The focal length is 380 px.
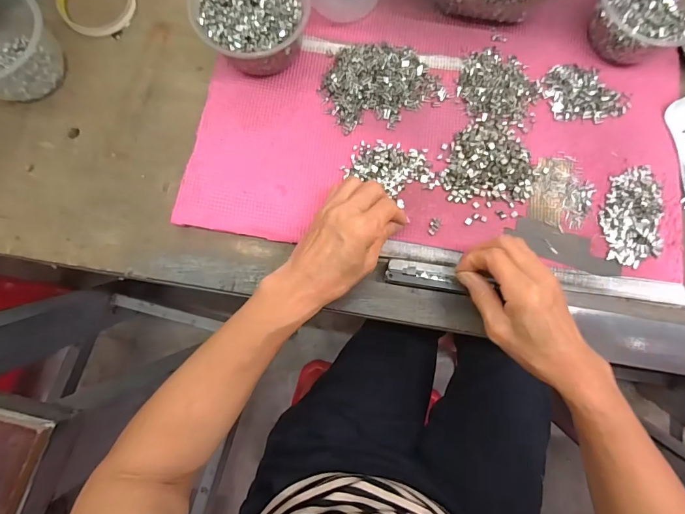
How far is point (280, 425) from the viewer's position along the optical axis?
555 millimetres

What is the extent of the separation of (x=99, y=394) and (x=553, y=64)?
0.715 metres

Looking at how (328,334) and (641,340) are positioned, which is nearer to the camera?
(641,340)

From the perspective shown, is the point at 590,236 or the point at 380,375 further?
the point at 380,375

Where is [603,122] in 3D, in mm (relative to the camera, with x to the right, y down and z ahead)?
(292, -149, 391)

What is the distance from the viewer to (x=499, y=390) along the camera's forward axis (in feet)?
1.607

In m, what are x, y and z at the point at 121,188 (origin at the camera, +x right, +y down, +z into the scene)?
(-0.230, -0.073, 0.420)

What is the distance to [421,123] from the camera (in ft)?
1.328

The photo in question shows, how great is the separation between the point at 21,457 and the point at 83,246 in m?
0.214

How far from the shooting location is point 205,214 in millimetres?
397

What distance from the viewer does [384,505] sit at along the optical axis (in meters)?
0.406

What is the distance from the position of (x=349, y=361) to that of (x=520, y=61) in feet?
1.557

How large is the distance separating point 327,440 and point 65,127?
47.5 cm

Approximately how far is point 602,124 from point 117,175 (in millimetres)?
532

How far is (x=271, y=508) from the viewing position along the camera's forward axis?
0.441 m

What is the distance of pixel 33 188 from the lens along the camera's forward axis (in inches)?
16.61

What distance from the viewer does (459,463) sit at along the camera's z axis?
46.9 centimetres

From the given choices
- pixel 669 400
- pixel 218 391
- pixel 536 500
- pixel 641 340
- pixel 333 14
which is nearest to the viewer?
pixel 218 391

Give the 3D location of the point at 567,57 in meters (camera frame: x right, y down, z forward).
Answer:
(0.261, -0.231, 0.406)

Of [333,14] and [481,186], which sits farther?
[333,14]

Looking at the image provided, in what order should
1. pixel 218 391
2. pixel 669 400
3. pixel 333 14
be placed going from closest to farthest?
pixel 218 391
pixel 333 14
pixel 669 400

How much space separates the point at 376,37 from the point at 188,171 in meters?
0.257

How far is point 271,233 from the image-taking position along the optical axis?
398 mm
